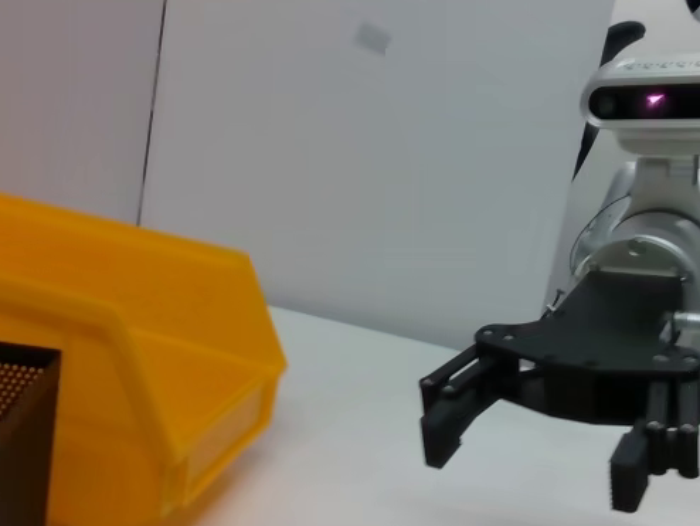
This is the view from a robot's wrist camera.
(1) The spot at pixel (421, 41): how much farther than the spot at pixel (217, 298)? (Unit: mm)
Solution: roughly 270 mm
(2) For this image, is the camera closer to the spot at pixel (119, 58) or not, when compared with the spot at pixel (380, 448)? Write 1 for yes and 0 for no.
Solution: 0
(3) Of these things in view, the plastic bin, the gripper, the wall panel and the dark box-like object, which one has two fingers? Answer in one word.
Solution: Gripper
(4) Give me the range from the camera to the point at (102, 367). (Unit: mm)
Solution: roughly 384 mm
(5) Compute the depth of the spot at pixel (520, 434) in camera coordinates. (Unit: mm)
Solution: roughly 627 mm
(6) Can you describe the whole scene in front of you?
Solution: An open-fronted yellow-orange plastic bin sits on a white surface at the left, with a dark box-like object partly in view in front of it. On the right is a robot arm with a black two-fingered gripper and a white camera-like unit above it. Pale grey panels stand behind them.
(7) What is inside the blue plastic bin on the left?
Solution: The bin is yellow-orange, not blue.
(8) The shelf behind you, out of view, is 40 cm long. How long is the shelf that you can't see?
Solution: 40 cm
